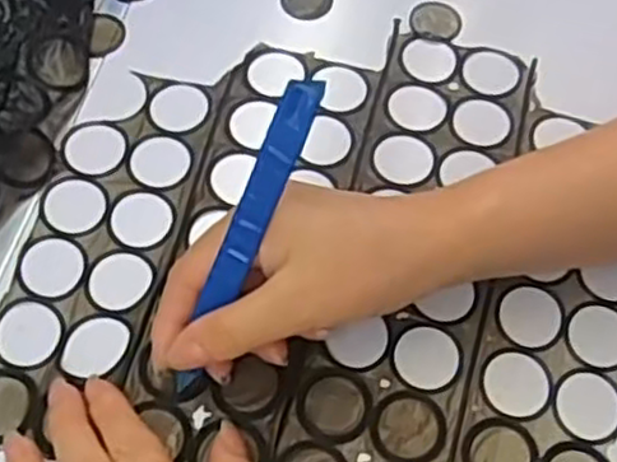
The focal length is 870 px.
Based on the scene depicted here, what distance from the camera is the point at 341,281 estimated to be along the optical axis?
1.106 ft

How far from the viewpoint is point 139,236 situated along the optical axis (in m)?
0.41

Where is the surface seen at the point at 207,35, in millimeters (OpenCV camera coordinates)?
(-54, -104, 468)

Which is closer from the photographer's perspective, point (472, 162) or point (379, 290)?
point (379, 290)

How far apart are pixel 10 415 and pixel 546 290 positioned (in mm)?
244

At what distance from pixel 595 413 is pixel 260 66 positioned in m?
0.24

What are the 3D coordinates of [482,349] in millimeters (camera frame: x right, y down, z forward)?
(78, 53, 389)

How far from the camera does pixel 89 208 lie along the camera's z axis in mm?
419

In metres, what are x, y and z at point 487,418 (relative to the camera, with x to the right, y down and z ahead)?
(0.078, 0.081, 0.377)

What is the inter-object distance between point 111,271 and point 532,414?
20.0 cm

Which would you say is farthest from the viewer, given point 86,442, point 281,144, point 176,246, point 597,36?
point 597,36

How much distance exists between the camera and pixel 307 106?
1.026ft

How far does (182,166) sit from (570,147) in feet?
0.60

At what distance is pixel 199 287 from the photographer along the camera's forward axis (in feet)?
1.16

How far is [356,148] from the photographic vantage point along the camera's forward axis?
1.444 feet

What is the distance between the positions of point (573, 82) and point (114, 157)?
0.40m

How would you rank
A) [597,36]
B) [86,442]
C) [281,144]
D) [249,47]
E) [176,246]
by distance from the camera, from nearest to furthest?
1. [281,144]
2. [86,442]
3. [176,246]
4. [249,47]
5. [597,36]

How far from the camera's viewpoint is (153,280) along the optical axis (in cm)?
40.2

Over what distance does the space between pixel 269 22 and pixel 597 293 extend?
221 millimetres

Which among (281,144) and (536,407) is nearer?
(281,144)

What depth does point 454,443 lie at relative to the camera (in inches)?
14.66

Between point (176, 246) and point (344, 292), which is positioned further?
point (176, 246)

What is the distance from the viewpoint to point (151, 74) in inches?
17.90
